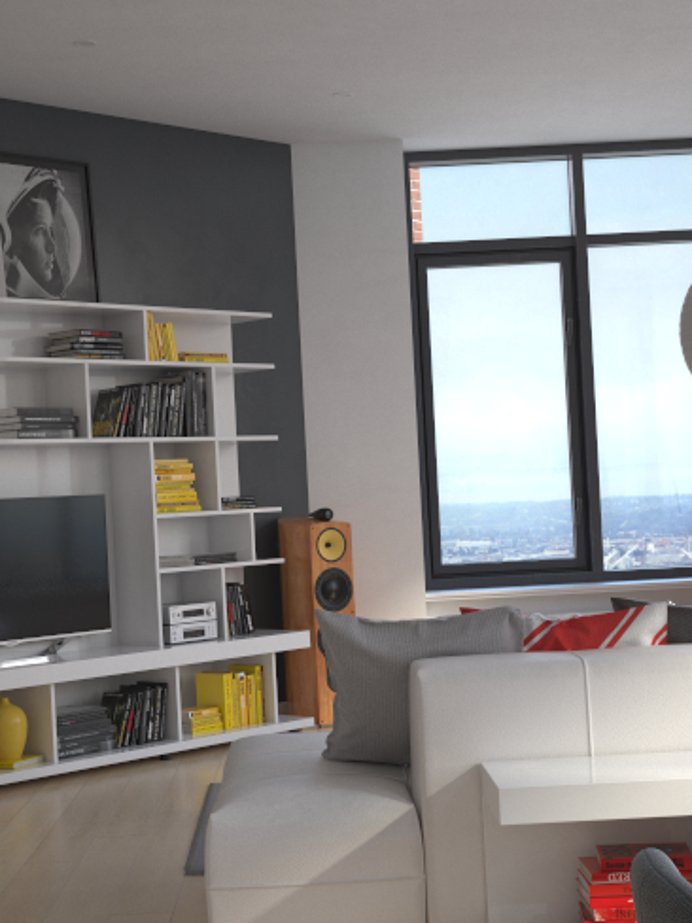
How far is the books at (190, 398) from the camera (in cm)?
798.7
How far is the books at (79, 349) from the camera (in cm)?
760.6
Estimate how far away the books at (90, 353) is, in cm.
758.9
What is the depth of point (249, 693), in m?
8.056
